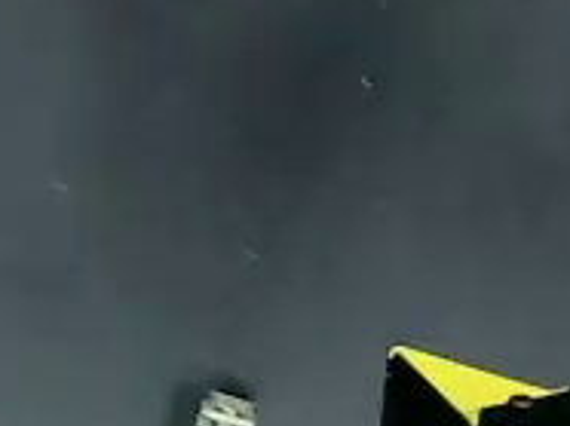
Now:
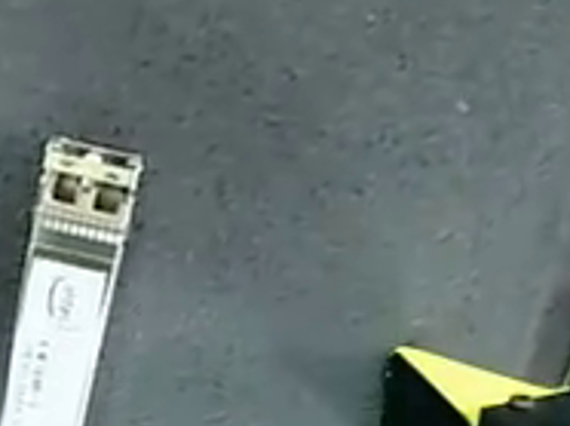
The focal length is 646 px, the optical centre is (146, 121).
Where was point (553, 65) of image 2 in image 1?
[494, 363]
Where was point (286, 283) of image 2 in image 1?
out of view
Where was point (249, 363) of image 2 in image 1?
out of view
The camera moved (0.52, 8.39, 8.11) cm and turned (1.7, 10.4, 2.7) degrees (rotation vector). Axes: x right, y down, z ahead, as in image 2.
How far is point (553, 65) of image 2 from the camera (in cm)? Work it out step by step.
In image 1: (494, 363)
Lens distortion: too large to triangulate
Depth by eye ≈ 9.8 cm
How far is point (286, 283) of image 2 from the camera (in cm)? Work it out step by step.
In image 1: out of view, so can't triangulate
Depth by eye ≈ 10.1 cm
